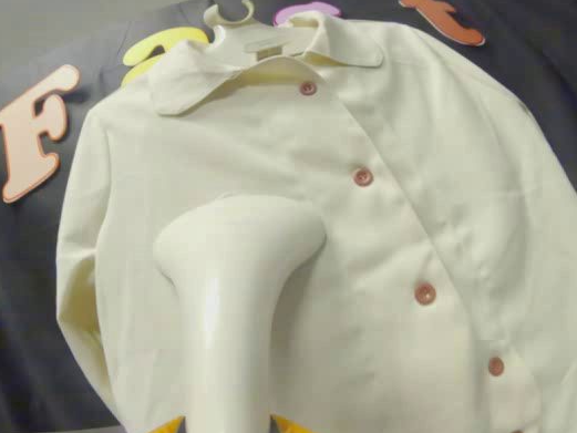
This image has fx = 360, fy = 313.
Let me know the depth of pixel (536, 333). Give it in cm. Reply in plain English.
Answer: Around 20.6cm.
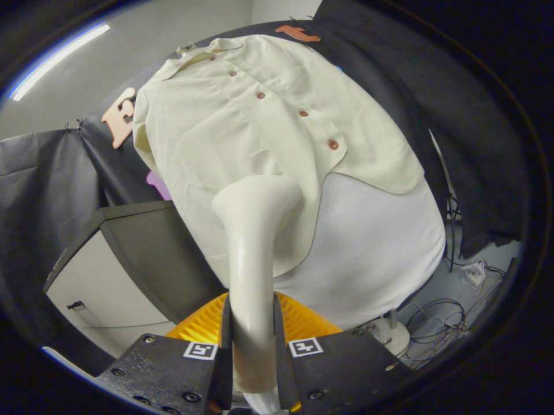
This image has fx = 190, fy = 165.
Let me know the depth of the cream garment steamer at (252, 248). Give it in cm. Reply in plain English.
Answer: Around 13.1cm.
